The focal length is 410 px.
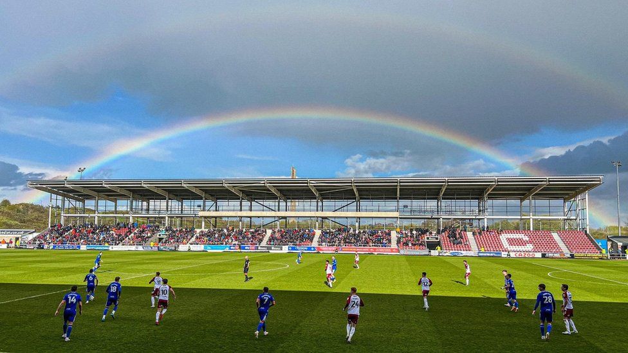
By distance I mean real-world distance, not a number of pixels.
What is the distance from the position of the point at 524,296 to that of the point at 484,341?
12.4 meters

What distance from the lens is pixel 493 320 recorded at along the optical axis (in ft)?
60.0

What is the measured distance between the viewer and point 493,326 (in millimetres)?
17109

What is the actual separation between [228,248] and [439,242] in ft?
129

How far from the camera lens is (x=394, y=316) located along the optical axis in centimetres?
1894

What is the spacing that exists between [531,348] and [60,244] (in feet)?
277

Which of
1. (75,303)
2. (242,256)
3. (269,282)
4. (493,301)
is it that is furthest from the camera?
(242,256)

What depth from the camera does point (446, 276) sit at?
35.7 metres

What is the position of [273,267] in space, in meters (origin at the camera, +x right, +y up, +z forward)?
(-4.11, -9.28, 42.16)

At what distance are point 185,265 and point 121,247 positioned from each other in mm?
40528

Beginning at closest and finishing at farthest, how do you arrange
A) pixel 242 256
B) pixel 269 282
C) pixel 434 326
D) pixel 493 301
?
pixel 434 326
pixel 493 301
pixel 269 282
pixel 242 256

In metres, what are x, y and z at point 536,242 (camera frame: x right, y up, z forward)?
(39.81, -11.87, 73.81)

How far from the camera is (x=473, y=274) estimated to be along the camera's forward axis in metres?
37.6

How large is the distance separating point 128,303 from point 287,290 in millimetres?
9456

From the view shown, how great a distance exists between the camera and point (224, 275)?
111 ft

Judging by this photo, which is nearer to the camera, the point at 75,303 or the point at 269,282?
the point at 75,303

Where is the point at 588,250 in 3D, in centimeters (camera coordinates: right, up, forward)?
(4636, -1250, 6962)

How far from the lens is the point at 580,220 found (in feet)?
262

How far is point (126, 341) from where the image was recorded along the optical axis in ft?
46.9

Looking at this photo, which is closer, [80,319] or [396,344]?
[396,344]

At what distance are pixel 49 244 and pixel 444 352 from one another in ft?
279

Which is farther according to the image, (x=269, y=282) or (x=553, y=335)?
(x=269, y=282)

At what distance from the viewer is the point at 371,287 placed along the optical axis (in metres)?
28.0
